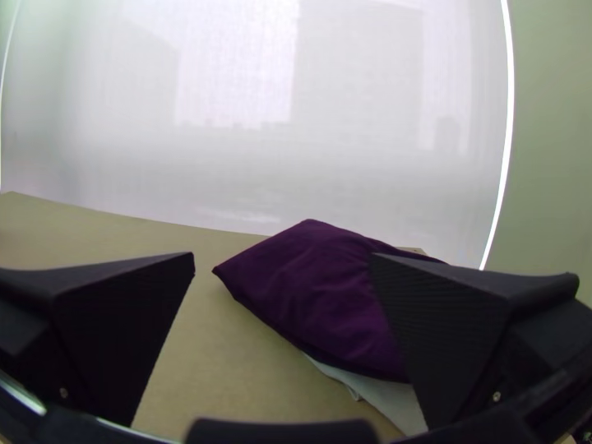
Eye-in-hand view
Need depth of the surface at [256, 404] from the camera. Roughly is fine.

Close to 20 centimeters.

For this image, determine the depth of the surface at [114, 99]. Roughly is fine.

Its depth is about 60 centimeters.

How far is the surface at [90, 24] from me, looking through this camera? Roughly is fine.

Estimated at 53 centimeters.

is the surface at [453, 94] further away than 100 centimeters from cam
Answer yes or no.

no

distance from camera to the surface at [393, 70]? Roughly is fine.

Looks like 57 centimeters.

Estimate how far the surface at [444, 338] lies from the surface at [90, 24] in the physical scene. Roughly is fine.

Best guess: 102 centimeters.

